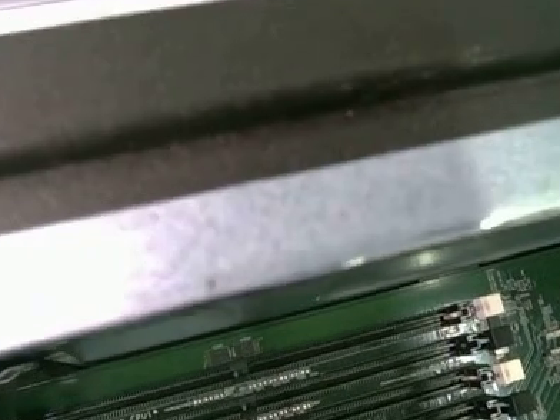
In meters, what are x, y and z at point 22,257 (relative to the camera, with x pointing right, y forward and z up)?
(-0.015, 0.034, -0.003)

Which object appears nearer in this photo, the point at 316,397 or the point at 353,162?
the point at 353,162

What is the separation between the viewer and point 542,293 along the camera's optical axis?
18.8 cm

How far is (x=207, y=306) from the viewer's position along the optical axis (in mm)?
35

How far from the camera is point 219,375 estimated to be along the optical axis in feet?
0.57

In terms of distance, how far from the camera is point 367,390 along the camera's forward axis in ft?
0.57

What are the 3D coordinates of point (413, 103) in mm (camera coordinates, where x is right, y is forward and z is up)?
(9, 38, 7)

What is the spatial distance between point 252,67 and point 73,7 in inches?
8.76

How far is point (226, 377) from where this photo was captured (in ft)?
0.57

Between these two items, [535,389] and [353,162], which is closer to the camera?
[353,162]

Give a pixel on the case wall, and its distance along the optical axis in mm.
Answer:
(302, 76), 36 mm

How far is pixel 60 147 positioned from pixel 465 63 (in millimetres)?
26

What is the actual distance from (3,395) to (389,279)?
0.12 meters

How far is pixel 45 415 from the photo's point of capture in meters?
0.17

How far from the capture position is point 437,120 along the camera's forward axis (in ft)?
0.12

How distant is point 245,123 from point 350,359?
0.15 metres

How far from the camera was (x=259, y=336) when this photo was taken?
0.18m
